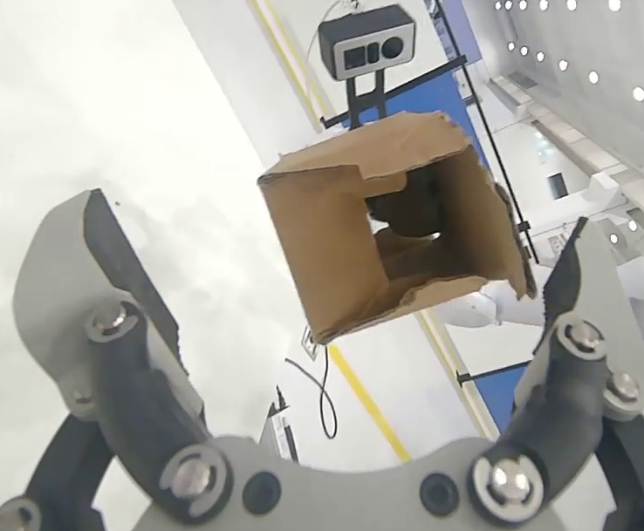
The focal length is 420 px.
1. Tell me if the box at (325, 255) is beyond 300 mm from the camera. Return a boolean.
false
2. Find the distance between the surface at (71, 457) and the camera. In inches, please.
3.2 in
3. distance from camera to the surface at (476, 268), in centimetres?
18.9 cm
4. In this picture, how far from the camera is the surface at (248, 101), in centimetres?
217.0 cm
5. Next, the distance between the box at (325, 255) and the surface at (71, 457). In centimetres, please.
11.7 cm
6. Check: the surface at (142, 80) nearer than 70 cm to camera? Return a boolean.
true
